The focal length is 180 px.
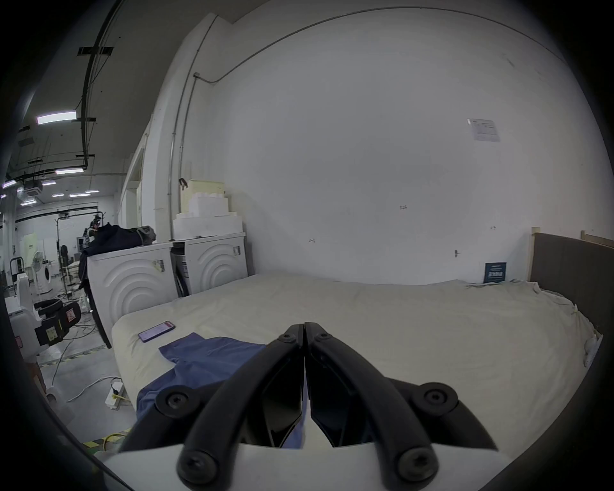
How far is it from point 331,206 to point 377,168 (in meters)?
0.409

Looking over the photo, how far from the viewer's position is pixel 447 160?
813mm

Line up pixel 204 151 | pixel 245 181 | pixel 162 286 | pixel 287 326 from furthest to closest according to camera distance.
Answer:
pixel 204 151 → pixel 245 181 → pixel 162 286 → pixel 287 326

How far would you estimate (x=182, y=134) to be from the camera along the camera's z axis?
1.618 metres

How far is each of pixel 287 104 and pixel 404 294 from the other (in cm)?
169.3

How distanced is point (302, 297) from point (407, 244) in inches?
27.92

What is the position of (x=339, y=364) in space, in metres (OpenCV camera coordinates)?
(0.013, 0.048, 0.063)

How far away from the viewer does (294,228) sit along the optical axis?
1.407 metres

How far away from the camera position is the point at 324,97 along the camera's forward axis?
1112 mm

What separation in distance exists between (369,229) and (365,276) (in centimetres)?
31.7

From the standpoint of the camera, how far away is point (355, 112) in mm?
1033

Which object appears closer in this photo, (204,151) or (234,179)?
(234,179)

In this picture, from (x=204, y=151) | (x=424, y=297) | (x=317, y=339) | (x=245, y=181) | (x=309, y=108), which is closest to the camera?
(x=317, y=339)

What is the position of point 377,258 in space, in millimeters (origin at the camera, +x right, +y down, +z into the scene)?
(455, 82, 1125)

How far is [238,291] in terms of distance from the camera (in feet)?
3.392

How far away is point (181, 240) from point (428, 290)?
1.553 metres

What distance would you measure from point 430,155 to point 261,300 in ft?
4.287

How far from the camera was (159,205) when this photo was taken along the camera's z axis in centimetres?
151.8

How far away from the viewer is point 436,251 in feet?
3.058

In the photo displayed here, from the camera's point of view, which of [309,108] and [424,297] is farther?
[309,108]

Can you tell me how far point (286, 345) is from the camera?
0.078 metres

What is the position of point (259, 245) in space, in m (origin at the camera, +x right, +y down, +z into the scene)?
(-0.437, -0.007, 1.616)

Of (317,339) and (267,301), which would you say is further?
(267,301)
